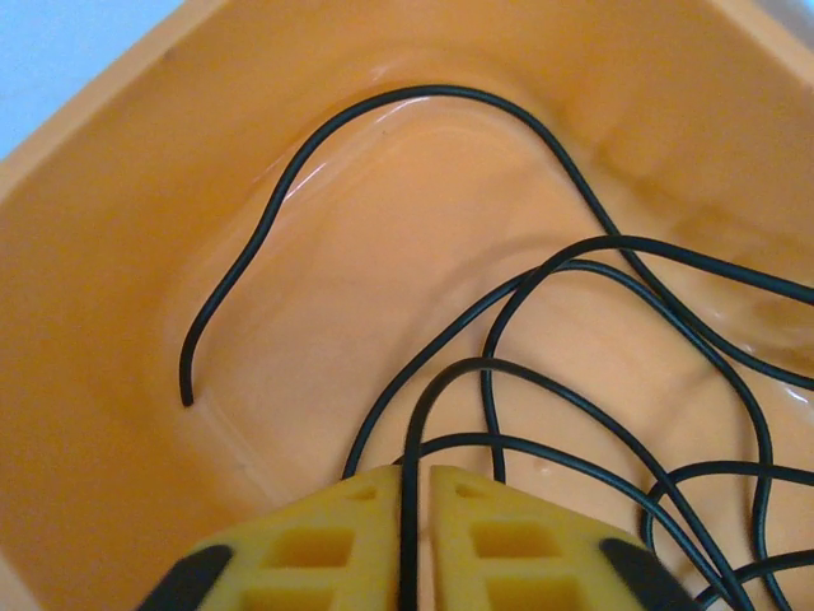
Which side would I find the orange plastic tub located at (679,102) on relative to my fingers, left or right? Right.
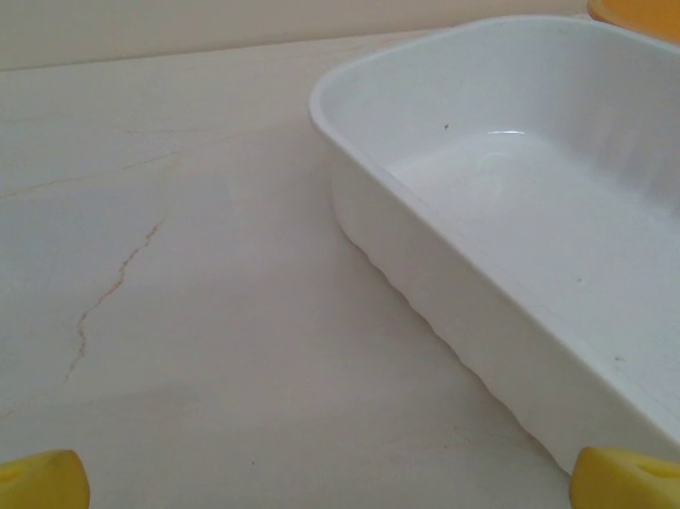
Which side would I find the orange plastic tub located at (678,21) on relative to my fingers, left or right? Right.
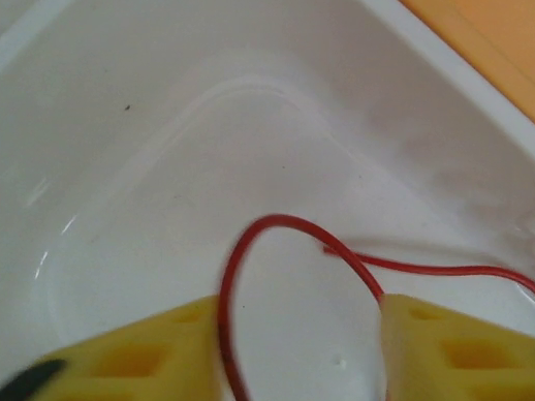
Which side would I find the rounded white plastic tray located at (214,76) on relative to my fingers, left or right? Left.
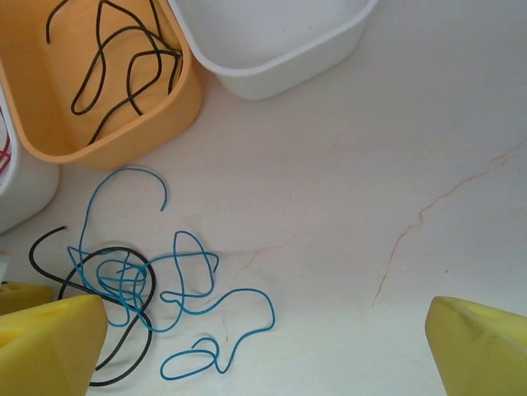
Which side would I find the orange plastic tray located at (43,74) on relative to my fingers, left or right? Left.
